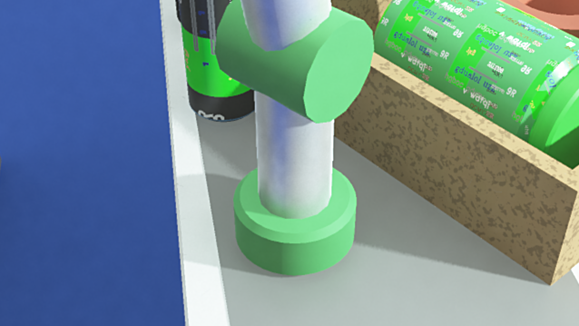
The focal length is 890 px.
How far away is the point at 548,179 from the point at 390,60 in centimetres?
15.8

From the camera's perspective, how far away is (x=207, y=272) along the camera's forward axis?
1.724ft

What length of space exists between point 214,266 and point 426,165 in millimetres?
146

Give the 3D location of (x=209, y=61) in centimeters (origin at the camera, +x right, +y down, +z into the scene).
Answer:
(-5.4, -6.8, 59.5)

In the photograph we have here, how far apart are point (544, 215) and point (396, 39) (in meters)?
0.163

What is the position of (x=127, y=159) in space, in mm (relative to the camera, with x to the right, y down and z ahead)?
(-305, -7, 1665)

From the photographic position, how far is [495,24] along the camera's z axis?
0.557 meters

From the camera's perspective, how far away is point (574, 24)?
0.632 meters

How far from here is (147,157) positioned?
5.475ft

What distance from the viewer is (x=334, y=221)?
0.507 m

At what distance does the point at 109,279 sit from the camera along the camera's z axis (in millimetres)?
1439

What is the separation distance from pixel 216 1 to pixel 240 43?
0.130 m

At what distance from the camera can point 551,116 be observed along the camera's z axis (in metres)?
0.522

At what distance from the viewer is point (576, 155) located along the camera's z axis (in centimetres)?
56.3

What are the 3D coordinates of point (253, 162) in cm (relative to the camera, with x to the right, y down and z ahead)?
(-2.4, -0.1, 60.0)

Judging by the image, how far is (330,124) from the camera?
0.480m
